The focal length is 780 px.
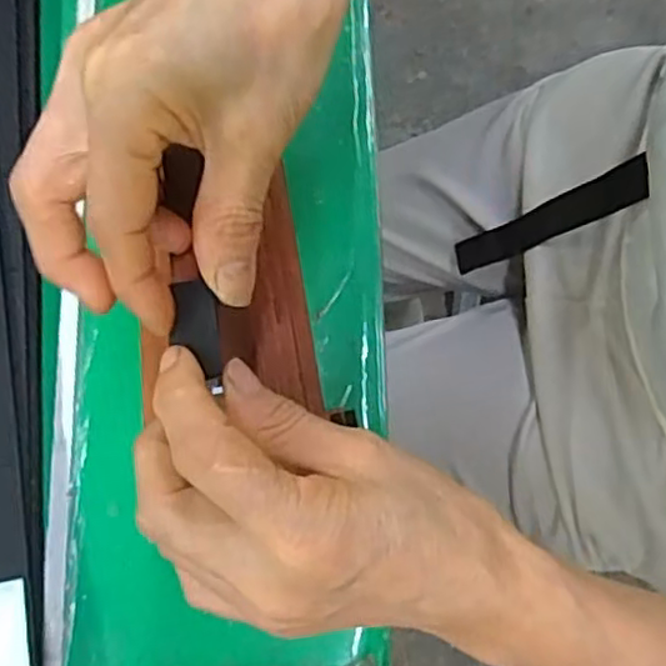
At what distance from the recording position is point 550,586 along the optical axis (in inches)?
9.12

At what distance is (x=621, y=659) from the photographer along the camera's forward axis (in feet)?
0.766

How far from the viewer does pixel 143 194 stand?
0.704 feet

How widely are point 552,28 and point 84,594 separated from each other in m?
1.132

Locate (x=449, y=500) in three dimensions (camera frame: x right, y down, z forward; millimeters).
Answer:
(35, 50, 230)

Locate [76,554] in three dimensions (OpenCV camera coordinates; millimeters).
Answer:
(-120, 104, 365)

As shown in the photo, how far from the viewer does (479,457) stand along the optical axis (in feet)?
1.708

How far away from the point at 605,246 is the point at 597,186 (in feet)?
0.206

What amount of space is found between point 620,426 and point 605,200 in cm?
13.5

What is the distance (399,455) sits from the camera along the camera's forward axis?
0.769 ft

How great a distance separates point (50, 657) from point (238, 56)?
11.17 inches

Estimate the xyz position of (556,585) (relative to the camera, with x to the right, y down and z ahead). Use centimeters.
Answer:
(6.7, 7.6, 23.2)

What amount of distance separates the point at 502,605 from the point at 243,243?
13.3 cm

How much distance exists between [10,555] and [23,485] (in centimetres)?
3.2

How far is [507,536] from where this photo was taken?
0.770 ft

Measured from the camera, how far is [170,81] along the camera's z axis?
0.663 feet

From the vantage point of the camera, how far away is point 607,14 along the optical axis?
1.213 meters

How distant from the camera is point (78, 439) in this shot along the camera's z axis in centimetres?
37.4
